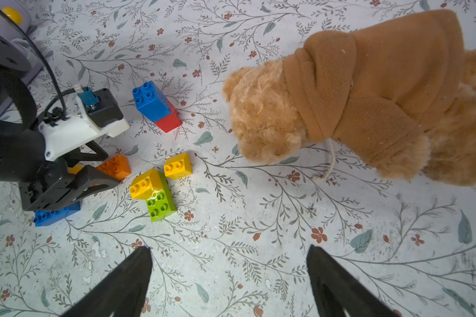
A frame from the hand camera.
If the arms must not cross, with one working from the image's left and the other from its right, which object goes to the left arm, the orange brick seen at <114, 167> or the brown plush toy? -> the orange brick
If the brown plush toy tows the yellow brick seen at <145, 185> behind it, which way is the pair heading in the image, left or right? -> right
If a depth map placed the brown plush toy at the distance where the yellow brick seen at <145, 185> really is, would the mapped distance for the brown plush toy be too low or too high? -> too high
